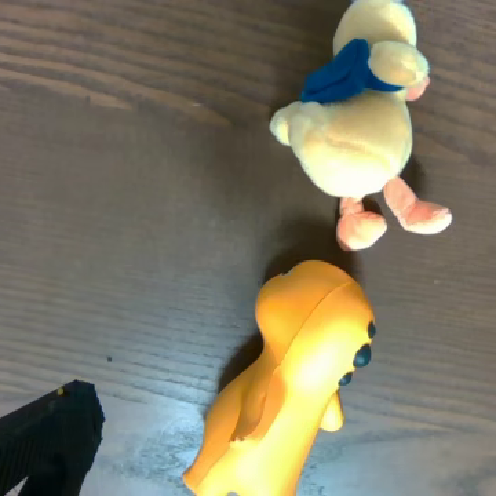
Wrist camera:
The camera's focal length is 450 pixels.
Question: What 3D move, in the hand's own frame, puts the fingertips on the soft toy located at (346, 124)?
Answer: 2.2 cm right, 2.8 cm up, 16.5 cm forward

